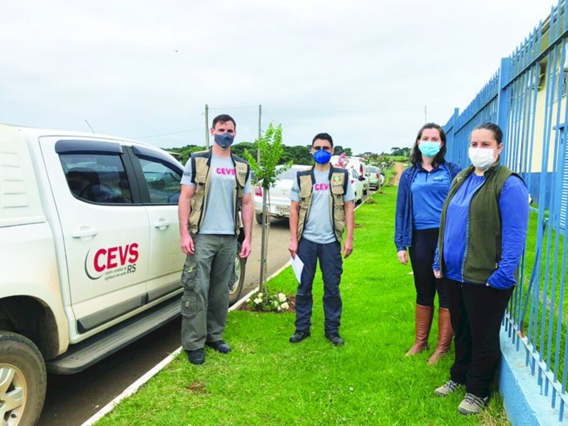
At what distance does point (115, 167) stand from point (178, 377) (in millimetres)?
1784

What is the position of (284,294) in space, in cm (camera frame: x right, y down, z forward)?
(0, 104, 561)

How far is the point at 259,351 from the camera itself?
3.98 metres

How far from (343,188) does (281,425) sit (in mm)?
2091

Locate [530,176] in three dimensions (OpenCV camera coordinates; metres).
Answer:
(1.65, -0.25, 2.93)

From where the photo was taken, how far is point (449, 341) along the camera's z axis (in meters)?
3.53

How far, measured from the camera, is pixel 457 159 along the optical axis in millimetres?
6717

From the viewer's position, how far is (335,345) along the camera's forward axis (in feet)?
13.2

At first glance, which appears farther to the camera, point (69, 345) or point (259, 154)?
point (259, 154)

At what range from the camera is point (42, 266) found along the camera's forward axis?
272cm

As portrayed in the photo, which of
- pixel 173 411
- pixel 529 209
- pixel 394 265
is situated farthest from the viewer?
pixel 394 265

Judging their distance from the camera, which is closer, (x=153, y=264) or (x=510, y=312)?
(x=510, y=312)

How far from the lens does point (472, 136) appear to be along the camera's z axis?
2.76 m

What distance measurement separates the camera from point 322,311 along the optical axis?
504cm

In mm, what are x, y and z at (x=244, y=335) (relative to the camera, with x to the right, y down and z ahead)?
(-387, 1210, 4343)

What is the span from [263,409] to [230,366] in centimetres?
75

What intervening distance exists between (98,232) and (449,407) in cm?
270

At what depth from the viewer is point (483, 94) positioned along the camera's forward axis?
4338 millimetres

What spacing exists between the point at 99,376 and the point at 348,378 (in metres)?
2.10

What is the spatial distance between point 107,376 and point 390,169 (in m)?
48.3

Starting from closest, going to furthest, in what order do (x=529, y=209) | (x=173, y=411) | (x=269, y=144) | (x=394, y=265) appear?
(x=529, y=209)
(x=173, y=411)
(x=269, y=144)
(x=394, y=265)

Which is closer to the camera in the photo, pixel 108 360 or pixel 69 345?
pixel 69 345

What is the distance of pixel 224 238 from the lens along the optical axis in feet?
12.9
